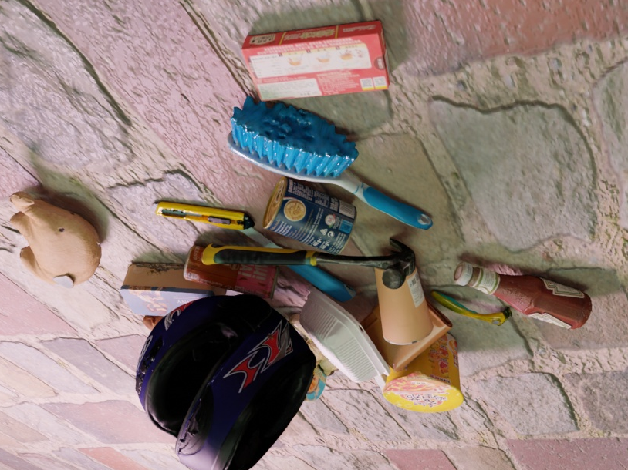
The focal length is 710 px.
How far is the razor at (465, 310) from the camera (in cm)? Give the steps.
Opposite edges: (431, 296), (511, 315)
True size parallel to the image plane: about 13.2 cm
Apparent size = sqrt((511 - 431)^2 + (315 - 296)^2) = 82 px
Distance from the camera = focal length * true size / apparent size = 710 * 13.2 / 82 = 114.3 cm
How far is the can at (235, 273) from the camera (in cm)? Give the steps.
Opposite edges: (186, 260), (276, 282)
True size parallel to the image plane: about 14.8 cm
Apparent size = sqrt((276 - 186)^2 + (282 - 260)^2) = 93 px
Distance from the camera = focal length * true size / apparent size = 710 * 14.8 / 93 = 113.0 cm
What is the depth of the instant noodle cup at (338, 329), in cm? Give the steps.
Opposite edges: (308, 295), (387, 375)
True size parallel to the image plane: about 18.7 cm
Apparent size = sqrt((387 - 308)^2 + (375 - 295)^2) = 112 px
Distance from the camera = focal length * true size / apparent size = 710 * 18.7 / 112 = 118.5 cm
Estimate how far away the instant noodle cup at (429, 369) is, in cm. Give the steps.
Opposite edges: (382, 392), (462, 392)
True size parallel to the image plane: about 14.1 cm
Apparent size = 462 - 382 = 80 px
Distance from the camera = focal length * true size / apparent size = 710 * 14.1 / 80 = 125.1 cm
